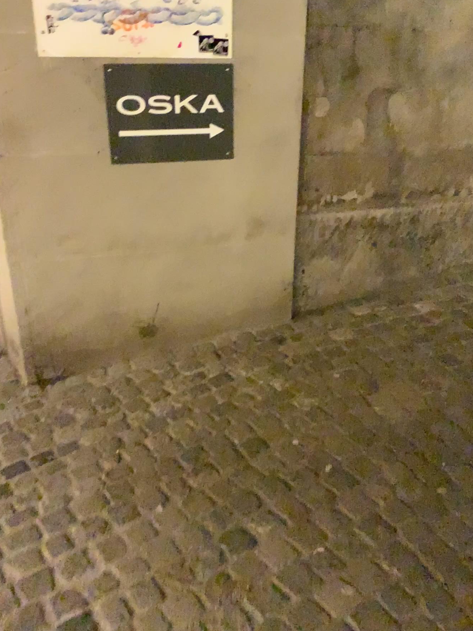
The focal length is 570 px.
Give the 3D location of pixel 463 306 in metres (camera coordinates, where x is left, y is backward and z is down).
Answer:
(-1.23, -3.10, -0.05)

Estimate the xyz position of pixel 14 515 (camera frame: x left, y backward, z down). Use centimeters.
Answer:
(73, -188, 65)

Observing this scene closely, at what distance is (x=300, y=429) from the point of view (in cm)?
224

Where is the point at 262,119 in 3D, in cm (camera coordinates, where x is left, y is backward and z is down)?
(-12, -260, -90)

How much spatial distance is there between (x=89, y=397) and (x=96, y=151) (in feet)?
3.55

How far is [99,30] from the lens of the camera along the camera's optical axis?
2239 mm

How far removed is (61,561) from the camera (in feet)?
5.53

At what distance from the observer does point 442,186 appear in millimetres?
3149

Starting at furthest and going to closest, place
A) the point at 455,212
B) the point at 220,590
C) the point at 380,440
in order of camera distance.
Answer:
the point at 455,212, the point at 380,440, the point at 220,590

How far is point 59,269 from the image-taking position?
2.57 meters

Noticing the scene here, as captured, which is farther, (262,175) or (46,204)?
(262,175)

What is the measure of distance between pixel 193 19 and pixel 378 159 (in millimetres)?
1186

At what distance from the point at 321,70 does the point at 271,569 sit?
7.19 feet

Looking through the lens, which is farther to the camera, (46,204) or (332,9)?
(332,9)

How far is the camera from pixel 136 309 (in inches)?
109

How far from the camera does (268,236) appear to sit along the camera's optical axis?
2847mm

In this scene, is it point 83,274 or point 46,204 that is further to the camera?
point 83,274

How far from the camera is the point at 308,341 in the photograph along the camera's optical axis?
114 inches

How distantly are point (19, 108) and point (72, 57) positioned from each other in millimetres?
294

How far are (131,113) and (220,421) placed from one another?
1.34 metres

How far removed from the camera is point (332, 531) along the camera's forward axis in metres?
1.73

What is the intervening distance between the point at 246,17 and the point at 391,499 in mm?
1996

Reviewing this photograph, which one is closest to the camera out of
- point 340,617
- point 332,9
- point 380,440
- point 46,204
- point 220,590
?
point 340,617
